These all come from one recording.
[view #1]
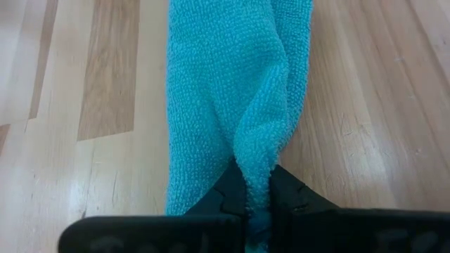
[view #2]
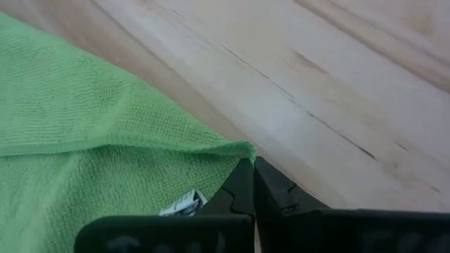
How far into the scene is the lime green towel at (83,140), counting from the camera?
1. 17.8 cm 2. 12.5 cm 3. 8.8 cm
2.
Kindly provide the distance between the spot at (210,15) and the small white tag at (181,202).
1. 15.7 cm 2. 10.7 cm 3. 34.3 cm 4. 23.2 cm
2.
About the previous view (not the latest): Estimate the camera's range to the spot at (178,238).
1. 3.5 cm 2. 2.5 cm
1.
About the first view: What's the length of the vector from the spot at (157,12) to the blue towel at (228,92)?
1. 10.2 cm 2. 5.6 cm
1.
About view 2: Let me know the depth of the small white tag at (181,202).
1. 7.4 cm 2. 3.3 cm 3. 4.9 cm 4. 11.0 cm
4.
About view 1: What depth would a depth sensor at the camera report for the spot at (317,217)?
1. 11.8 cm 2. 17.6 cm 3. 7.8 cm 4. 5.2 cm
4.
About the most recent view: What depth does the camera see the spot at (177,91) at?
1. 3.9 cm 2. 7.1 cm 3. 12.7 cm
3.
